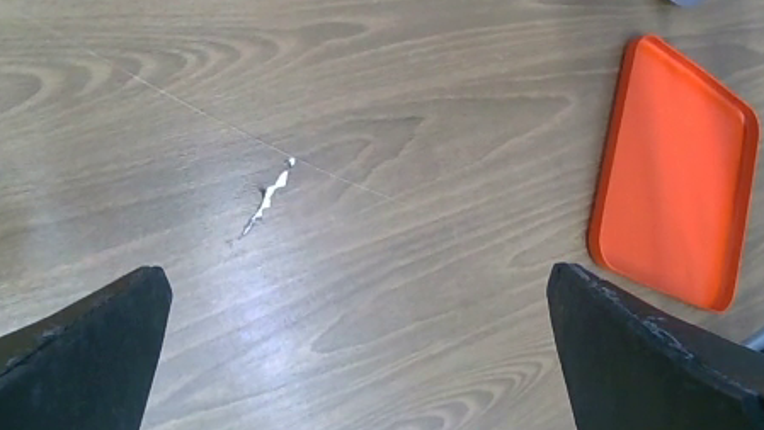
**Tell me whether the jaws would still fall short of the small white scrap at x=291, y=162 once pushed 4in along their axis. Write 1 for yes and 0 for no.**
1

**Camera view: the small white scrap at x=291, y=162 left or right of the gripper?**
left

